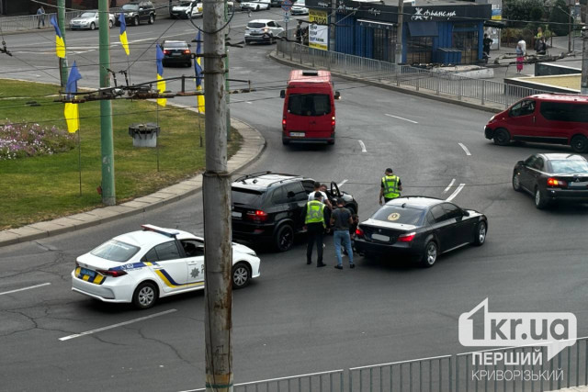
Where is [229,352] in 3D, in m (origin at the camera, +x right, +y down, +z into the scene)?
(-0.63, 1.53, 8.99)

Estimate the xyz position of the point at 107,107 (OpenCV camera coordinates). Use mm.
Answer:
(-5290, -2495, 26188)

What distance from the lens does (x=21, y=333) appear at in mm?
16141

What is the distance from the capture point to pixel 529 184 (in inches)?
1049

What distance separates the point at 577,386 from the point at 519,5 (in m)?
70.8

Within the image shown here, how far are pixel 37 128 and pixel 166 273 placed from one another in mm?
18363

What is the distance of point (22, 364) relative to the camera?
14.6 metres

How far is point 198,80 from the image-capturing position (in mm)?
31812

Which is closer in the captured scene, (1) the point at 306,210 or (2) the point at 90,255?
(2) the point at 90,255

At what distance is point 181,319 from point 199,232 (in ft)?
22.5

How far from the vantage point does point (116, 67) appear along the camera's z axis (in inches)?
2112

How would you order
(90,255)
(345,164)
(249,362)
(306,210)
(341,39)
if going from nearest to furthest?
(249,362) → (90,255) → (306,210) → (345,164) → (341,39)

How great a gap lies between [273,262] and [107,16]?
10.4 m

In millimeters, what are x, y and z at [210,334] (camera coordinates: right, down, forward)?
(-805, 1343, 8961)

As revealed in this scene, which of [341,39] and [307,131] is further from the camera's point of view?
[341,39]

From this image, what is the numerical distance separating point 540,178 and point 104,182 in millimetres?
12333

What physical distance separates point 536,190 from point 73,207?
1305cm

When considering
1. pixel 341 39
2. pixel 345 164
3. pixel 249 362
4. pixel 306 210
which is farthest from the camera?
pixel 341 39

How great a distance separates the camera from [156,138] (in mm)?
34594

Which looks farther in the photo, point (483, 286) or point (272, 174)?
point (272, 174)

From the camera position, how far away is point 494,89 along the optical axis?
45.3m

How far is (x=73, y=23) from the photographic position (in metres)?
69.3

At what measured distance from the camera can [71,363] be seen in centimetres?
1466
